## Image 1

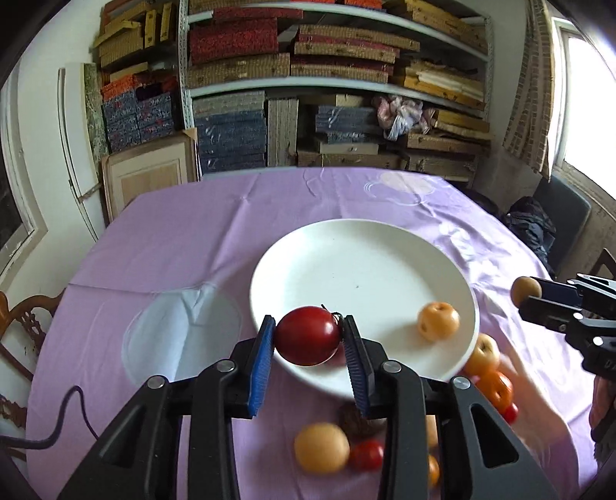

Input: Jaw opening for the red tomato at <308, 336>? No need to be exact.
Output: about 3 cm
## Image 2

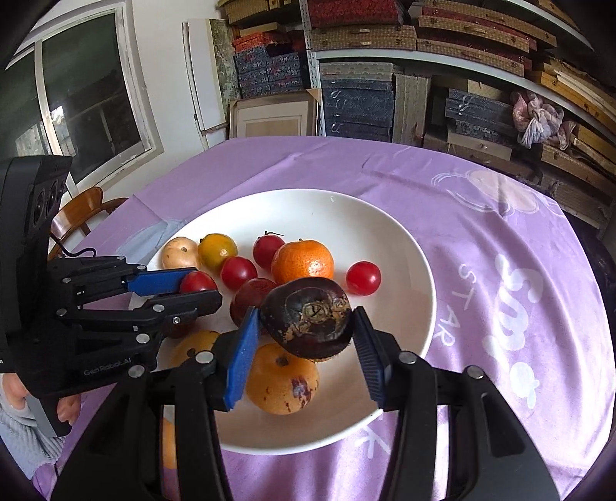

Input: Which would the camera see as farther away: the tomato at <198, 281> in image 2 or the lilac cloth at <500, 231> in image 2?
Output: the lilac cloth
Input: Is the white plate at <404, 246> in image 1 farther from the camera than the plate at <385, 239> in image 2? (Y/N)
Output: Y
